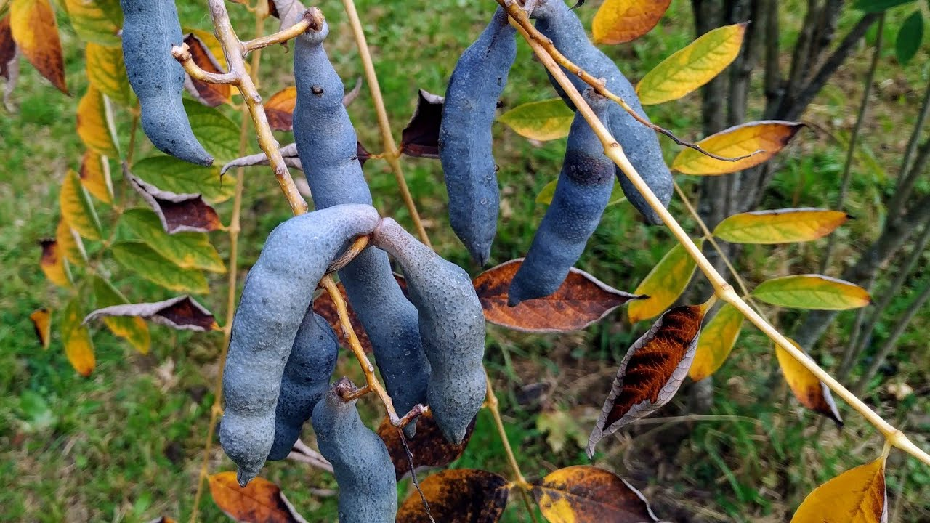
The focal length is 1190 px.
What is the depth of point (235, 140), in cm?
46.7
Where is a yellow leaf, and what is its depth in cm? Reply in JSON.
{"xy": [737, 147], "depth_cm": 40.4}
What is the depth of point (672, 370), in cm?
31.1
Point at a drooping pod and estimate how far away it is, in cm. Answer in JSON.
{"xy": [349, 186], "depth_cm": 31.6}
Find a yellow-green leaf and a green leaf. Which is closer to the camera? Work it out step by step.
Yellow-green leaf: pixel (779, 225), depth ~ 42.0 cm
Green leaf: pixel (175, 242), depth ~ 48.0 cm
Compare the depths: 42.0 < 48.0
Closer to the camera: yellow-green leaf
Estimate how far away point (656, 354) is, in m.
0.315
